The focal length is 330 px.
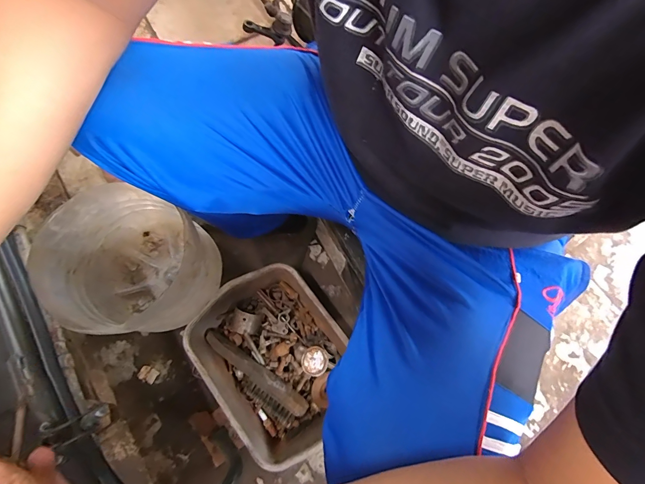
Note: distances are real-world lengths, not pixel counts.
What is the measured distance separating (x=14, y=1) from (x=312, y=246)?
0.645 metres

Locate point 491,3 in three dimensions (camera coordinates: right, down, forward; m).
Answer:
(0.084, -0.118, 0.165)

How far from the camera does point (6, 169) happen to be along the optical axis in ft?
0.810

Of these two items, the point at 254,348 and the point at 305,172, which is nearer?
the point at 305,172

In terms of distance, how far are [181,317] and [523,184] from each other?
24.50 inches

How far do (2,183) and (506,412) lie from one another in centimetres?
43.8

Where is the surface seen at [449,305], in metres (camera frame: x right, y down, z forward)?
(0.122, 0.061, 0.320)

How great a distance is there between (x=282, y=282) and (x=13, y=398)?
0.454 metres

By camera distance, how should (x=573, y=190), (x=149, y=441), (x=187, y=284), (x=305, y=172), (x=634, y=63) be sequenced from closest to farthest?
(x=634, y=63)
(x=573, y=190)
(x=305, y=172)
(x=187, y=284)
(x=149, y=441)

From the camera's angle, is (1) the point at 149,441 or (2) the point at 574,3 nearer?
(2) the point at 574,3

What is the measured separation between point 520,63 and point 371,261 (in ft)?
0.900

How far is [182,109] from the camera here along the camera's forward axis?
1.129 feet

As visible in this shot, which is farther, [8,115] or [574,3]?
[8,115]

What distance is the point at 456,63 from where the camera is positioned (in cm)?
20.8

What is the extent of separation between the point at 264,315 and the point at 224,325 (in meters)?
0.093

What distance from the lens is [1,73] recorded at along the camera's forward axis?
0.785ft

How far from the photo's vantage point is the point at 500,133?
0.671ft

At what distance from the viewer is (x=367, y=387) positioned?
299 millimetres

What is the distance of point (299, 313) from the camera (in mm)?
733

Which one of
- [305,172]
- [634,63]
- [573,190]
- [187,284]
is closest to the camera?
[634,63]

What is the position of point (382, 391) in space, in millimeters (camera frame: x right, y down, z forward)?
(52, 129, 284)

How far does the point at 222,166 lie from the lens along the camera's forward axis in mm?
384

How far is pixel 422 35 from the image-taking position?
206 mm
